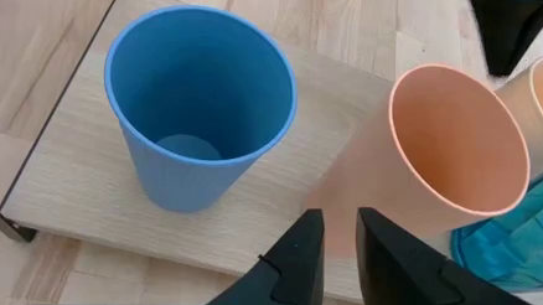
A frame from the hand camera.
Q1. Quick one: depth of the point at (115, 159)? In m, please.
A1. ~0.255 metres

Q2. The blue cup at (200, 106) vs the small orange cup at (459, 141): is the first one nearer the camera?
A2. No

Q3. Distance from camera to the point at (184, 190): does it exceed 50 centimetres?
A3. No

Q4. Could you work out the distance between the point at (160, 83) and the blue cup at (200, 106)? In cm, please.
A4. ~3.3 centimetres

